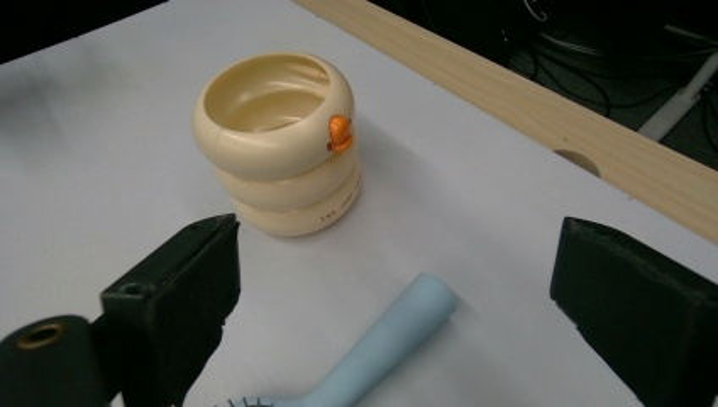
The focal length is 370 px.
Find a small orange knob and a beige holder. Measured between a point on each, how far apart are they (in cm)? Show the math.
Small orange knob: at (339, 122), depth ≈ 21.3 cm
Beige holder: at (268, 155), depth ≈ 20.7 cm
Gap in the image plane ≈ 4.4 cm
Depth gap = 21.3 - 20.7 = 0.6 cm
Total distance = √(gap in the image plane² + depth gap²) = √(4.4² + 0.6²) = 4.4 cm
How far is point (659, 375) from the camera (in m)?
0.065
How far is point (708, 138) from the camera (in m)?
1.169
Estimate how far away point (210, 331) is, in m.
0.076
